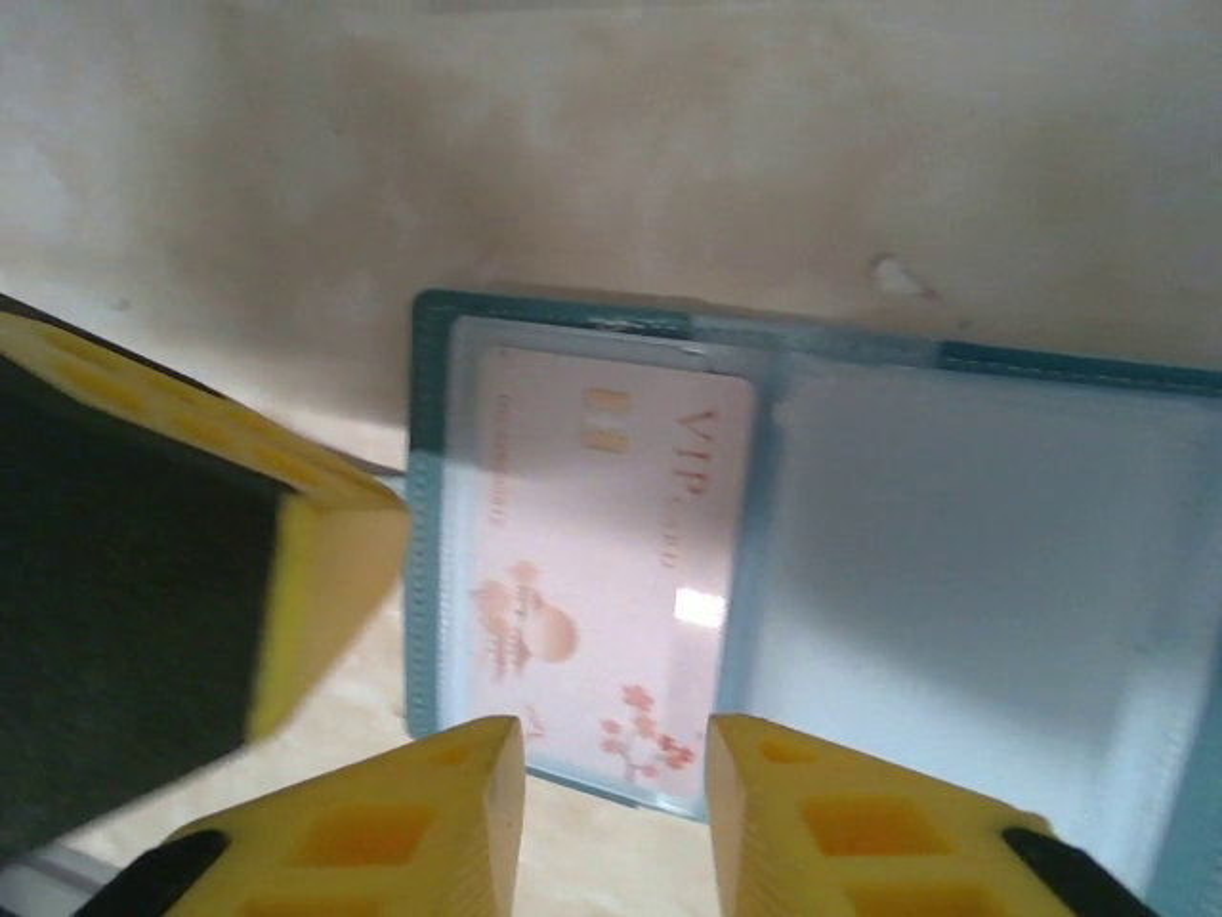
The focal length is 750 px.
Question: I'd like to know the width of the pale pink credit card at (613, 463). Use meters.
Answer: 0.053 m

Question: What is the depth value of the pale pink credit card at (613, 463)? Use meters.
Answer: 0.141 m

